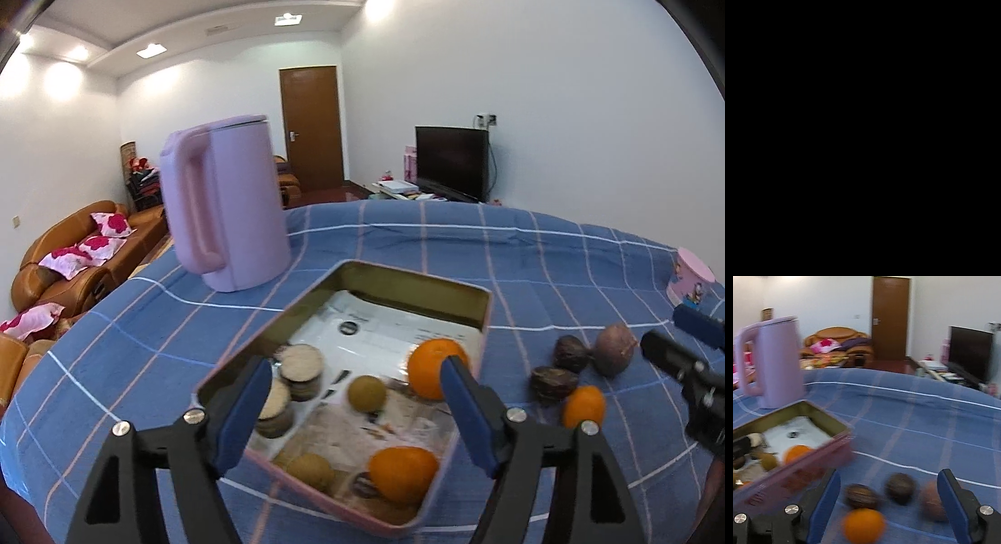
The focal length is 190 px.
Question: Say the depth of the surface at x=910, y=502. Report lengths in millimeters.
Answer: 194 mm

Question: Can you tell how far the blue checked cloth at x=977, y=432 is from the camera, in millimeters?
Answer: 301 mm

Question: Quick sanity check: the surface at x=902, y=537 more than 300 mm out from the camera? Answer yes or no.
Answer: no

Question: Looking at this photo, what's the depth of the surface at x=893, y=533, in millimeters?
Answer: 159 mm

